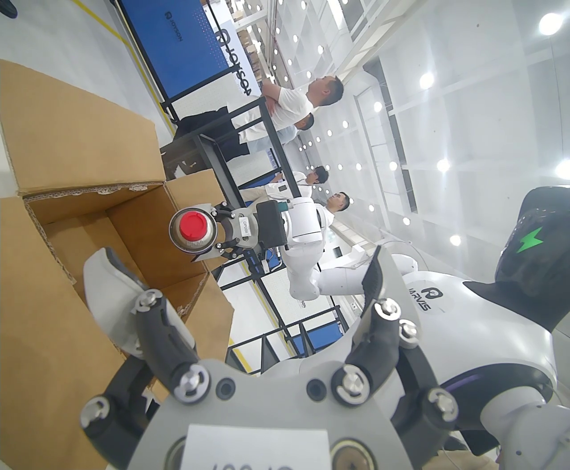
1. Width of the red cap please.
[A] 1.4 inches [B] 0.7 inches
[A]
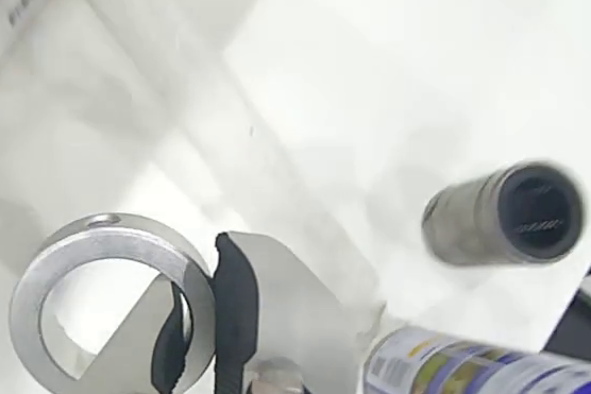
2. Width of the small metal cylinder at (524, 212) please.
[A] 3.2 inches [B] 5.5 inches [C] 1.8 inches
[C]
